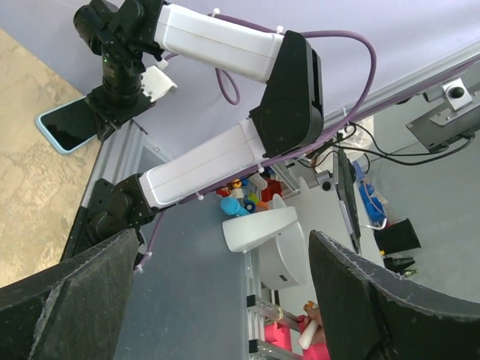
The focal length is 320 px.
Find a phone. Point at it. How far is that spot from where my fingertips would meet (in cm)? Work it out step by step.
Where the fingertips would meet: pixel (222, 235), depth ≈ 14.8 cm
Phone: pixel (65, 124), depth ≈ 56.7 cm
Ahead = object depth − fingertip depth = 56.7 − 14.8 = 41.9 cm
Right of the fingertips ≈ -30.1 cm
Down from the fingertips ≈ -12.8 cm
Total distance = √(ahead² + right² + down²) = √(41.9² + (-30.1)² + (-12.8)²) = 53.2 cm
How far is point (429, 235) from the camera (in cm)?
251.2
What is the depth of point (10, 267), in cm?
41.6
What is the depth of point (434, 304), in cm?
6.6
